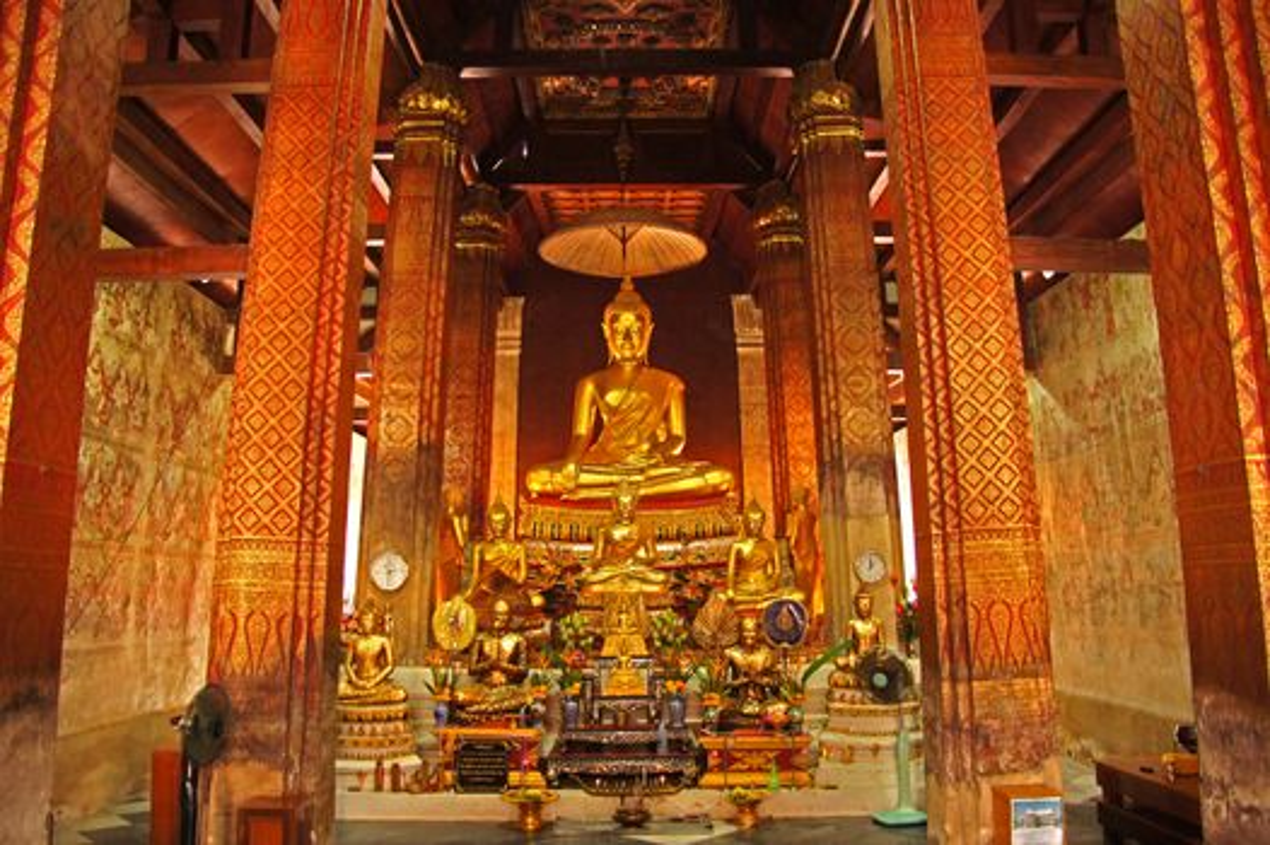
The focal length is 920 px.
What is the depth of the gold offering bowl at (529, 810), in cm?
529.7
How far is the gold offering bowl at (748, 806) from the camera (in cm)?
541.4
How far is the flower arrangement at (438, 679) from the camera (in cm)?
654.7
